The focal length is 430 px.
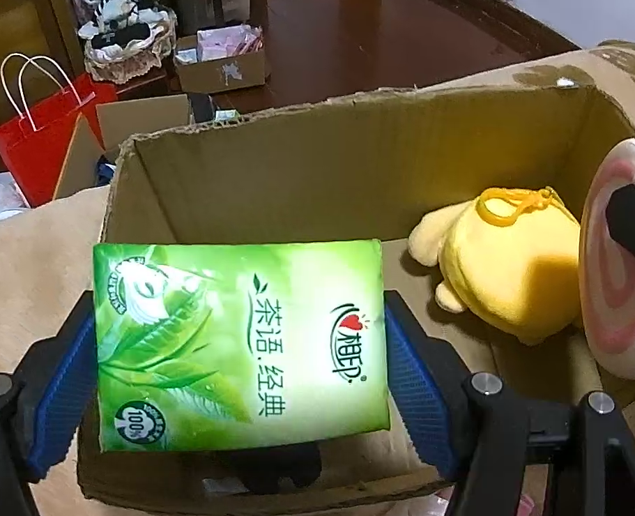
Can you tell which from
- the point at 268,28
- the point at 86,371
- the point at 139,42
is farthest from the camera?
the point at 268,28

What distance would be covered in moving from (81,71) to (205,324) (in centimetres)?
117.0

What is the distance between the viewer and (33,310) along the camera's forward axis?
0.759ft

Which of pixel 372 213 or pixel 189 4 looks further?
pixel 189 4

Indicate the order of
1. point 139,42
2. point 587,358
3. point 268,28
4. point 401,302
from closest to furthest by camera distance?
point 401,302, point 587,358, point 139,42, point 268,28

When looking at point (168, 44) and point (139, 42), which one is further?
point (168, 44)

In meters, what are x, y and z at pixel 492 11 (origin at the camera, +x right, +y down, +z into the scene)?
(0.761, -0.946, 1.443)

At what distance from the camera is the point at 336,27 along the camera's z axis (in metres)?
1.412

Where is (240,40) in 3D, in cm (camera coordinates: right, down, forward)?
(-19.4, -57.6, 102.7)

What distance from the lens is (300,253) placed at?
0.105 metres

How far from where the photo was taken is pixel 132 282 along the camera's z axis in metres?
0.093

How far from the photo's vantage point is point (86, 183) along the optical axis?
23.49 inches

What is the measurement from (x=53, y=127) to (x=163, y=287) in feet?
2.145

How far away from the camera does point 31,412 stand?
64mm

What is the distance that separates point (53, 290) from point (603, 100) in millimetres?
344

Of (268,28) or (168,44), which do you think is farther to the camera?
(268,28)

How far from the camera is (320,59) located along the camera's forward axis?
126.4 centimetres

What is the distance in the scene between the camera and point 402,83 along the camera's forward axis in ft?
3.958

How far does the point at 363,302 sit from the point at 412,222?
0.154 m

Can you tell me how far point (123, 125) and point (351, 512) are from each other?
0.680 meters

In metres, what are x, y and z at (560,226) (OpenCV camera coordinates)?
(0.134, -0.011, 0.208)

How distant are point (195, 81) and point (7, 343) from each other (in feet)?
3.122

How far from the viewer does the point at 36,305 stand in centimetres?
23.4
